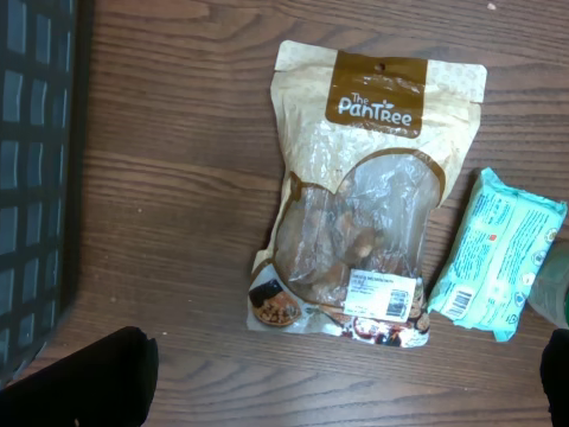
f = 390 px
- end effector tip to the snack pouch @ (378,114) distance: 21.1 centimeters.
- the white barcode label @ (381,292) distance from viewpoint: 28.4 centimeters.
- the white barcode label @ (381,292) left/right of gripper: Right.
